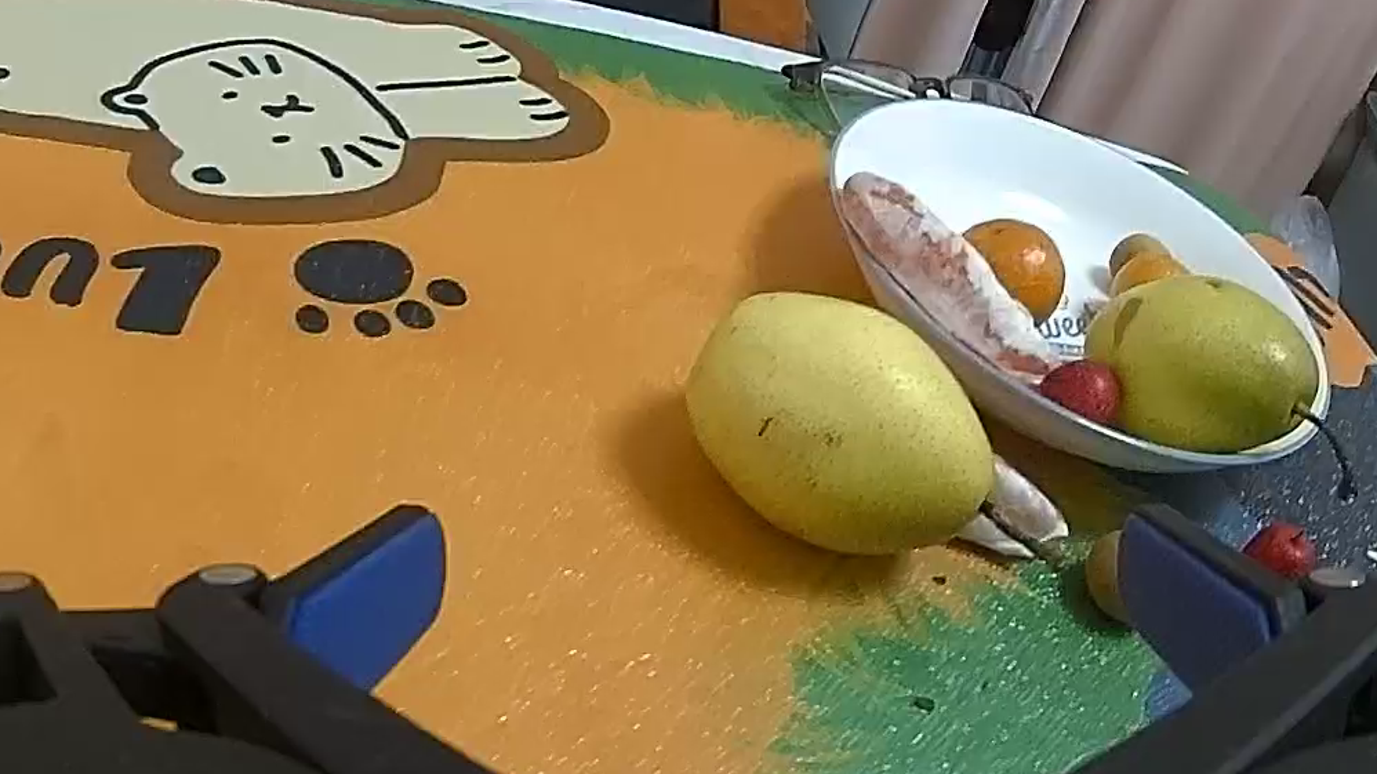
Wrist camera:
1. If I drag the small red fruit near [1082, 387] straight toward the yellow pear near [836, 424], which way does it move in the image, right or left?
Left.
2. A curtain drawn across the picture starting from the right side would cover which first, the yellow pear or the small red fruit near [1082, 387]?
The small red fruit.
